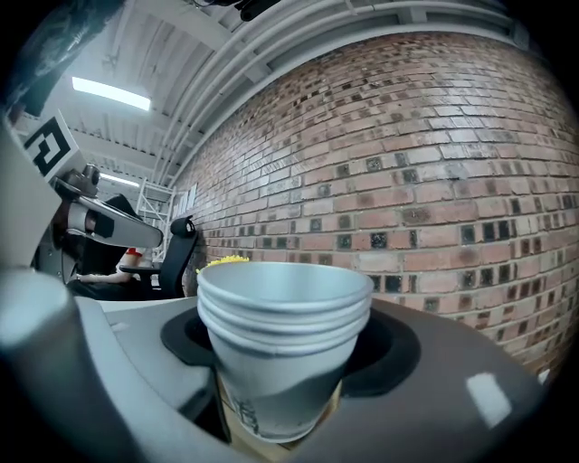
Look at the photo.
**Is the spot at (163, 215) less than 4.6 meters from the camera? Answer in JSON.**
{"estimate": true}

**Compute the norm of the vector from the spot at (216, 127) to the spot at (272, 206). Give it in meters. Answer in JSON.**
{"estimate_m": 1.564}

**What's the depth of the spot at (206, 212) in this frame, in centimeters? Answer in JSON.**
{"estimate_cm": 98.0}

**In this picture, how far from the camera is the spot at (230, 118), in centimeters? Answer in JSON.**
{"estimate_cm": 114.1}

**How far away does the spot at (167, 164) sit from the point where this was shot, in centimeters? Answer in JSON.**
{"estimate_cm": 211.0}

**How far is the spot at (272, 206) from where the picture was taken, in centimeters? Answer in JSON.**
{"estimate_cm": 57.1}

